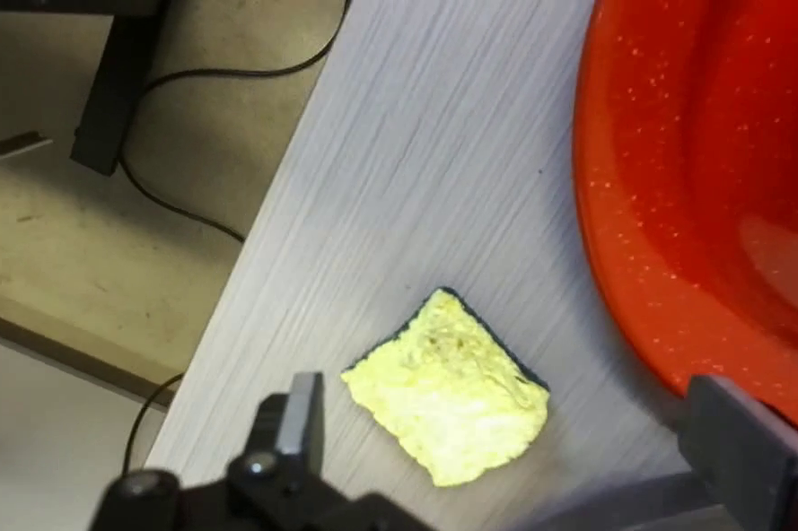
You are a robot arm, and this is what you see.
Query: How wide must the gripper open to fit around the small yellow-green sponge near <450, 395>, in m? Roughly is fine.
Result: Something like 0.06 meters.
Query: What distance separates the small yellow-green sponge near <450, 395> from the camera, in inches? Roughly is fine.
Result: About 9 inches.
